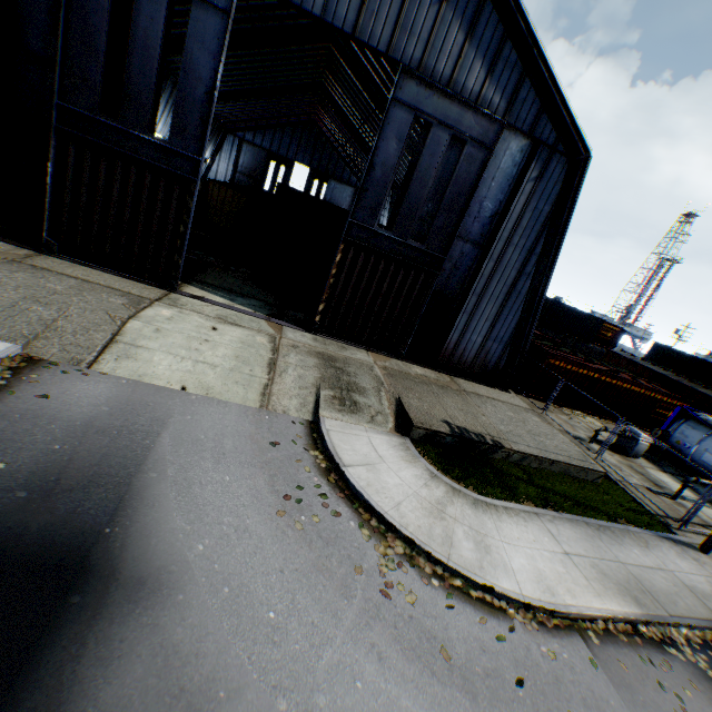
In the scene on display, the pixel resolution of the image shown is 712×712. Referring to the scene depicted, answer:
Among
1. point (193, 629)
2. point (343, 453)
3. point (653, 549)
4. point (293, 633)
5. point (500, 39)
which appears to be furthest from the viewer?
point (500, 39)

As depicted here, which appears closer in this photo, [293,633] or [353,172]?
[293,633]

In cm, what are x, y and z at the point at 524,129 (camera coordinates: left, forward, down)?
(-675, 1425, -906)

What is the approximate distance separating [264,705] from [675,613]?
31.7 ft

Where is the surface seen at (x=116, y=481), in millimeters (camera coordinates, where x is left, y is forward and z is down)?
(4330, 6430, 2260)

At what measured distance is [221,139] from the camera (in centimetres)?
5188

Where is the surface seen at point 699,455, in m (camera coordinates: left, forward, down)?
(-17.96, 18.62, 5.21)

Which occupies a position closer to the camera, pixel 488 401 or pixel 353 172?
pixel 488 401

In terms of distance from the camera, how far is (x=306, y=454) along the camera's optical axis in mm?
9102

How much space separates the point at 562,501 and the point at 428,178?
1264 centimetres

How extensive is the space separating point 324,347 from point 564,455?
33.5ft

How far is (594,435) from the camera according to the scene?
17.4m

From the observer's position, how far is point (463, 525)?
846 centimetres

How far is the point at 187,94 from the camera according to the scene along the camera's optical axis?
12.1 meters

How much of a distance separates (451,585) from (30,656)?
639cm

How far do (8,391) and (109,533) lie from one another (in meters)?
4.41

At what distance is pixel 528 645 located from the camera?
6414 mm

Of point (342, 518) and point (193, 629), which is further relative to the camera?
point (342, 518)

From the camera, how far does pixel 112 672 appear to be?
414 centimetres

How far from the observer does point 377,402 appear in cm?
1231

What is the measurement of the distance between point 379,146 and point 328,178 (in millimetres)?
47301

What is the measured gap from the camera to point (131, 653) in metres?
4.35

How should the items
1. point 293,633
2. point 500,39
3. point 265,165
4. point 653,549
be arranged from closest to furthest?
point 293,633 → point 653,549 → point 500,39 → point 265,165
